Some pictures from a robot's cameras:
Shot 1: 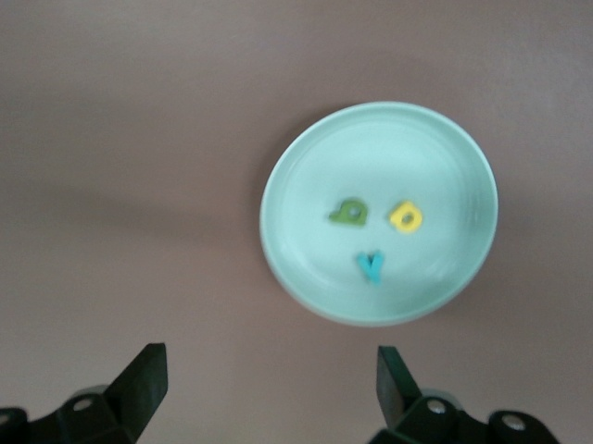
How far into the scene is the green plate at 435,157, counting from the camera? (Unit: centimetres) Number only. 29.9
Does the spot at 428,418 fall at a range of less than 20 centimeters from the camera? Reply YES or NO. YES
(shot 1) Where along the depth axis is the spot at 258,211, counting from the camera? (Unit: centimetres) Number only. 33.2
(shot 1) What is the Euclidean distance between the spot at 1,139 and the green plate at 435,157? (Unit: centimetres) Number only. 38.2
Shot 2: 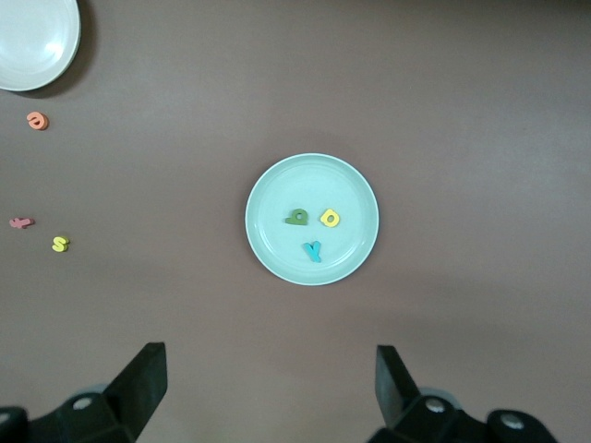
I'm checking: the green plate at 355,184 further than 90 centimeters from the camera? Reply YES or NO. NO
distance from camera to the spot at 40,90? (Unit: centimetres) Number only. 54.3
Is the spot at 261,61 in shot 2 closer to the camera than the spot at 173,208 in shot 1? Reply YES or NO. NO
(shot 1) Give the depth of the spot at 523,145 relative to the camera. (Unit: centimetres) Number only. 30.1
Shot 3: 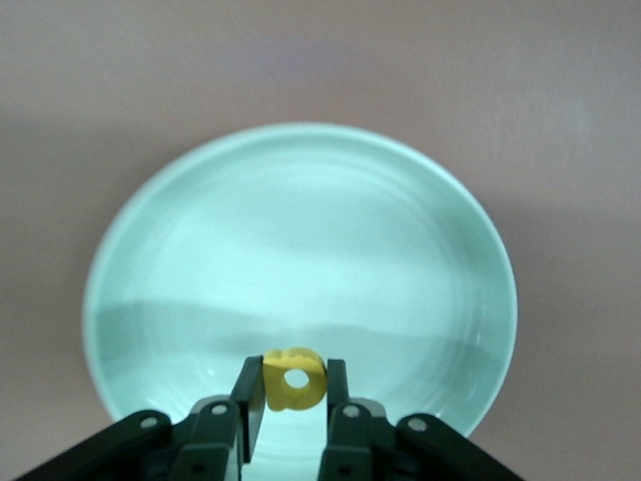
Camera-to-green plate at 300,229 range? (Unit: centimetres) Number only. 18.5
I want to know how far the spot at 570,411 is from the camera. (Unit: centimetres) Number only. 23.5
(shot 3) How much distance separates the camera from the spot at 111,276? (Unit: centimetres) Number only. 16.7
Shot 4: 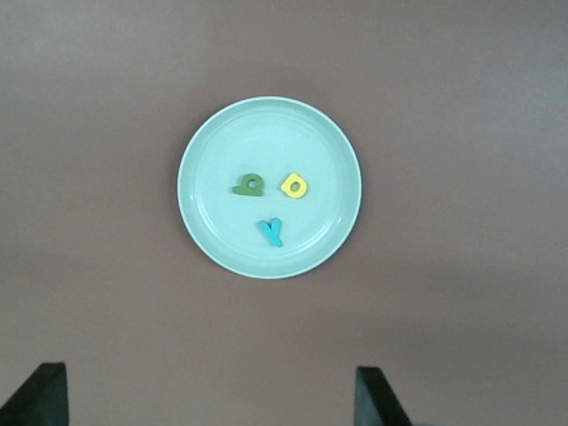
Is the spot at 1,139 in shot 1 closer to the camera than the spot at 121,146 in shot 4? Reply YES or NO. YES
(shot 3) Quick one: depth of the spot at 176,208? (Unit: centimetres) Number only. 16.8
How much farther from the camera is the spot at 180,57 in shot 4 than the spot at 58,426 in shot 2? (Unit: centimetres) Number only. 42.8
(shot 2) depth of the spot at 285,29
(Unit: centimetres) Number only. 51.8
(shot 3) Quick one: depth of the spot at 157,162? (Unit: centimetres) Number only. 17.7
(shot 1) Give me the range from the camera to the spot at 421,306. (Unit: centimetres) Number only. 33.8
